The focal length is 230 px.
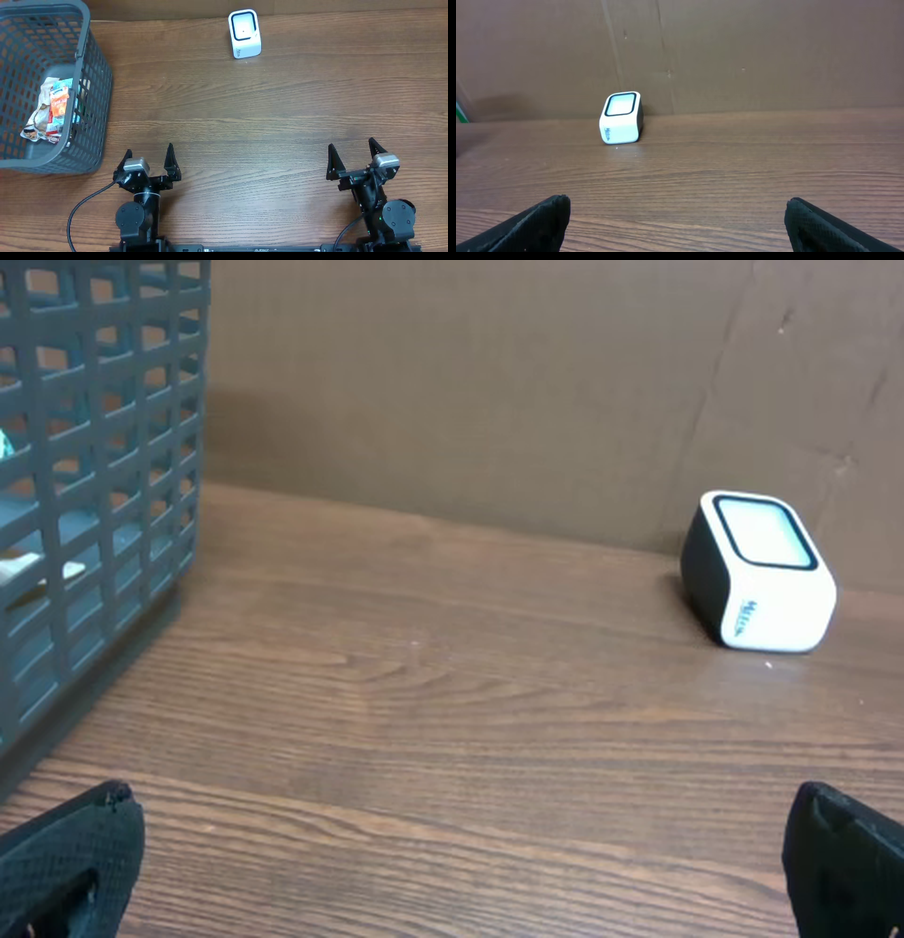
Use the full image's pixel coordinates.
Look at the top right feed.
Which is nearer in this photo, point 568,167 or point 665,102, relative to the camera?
point 568,167

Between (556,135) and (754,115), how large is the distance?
0.54 metres

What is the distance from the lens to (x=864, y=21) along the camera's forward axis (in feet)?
1.54

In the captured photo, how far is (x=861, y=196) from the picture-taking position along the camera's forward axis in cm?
31.2

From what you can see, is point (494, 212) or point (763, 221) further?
point (494, 212)

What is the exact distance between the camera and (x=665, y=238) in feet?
0.97

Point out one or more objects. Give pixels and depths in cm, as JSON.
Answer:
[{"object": "brown board", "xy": [750, 55], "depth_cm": 54.7}]

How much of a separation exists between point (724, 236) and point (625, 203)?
0.16 meters

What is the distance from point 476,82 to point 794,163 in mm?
991

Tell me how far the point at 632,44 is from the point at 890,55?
591 millimetres

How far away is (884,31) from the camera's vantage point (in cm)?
47.2

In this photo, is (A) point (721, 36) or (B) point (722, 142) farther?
(A) point (721, 36)

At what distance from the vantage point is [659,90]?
63.7 cm

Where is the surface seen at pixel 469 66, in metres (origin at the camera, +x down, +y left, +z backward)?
(-0.193, 0.691, -0.744)

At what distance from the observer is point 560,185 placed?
423 mm

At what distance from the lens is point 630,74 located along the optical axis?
635 millimetres

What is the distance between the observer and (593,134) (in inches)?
23.99

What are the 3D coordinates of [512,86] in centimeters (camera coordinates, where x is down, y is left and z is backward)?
(-12.8, 54.7, -74.3)
